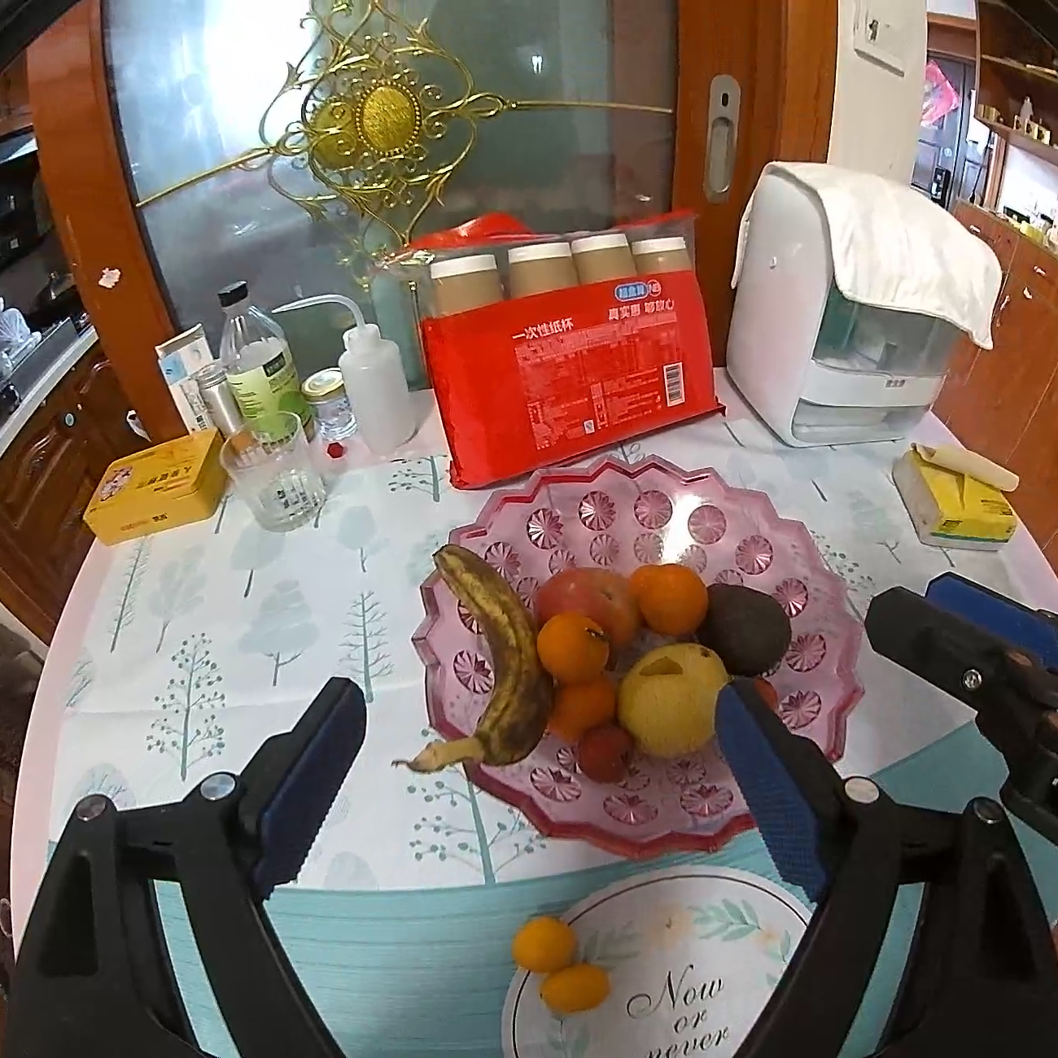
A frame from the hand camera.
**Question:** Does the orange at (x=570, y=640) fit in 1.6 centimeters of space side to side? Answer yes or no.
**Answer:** no

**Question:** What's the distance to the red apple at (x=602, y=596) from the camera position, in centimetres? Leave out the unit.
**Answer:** 30.4

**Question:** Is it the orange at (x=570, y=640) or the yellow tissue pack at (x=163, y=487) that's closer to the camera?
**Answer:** orange

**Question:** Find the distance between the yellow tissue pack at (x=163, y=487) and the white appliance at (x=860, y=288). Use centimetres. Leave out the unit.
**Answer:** 67.7

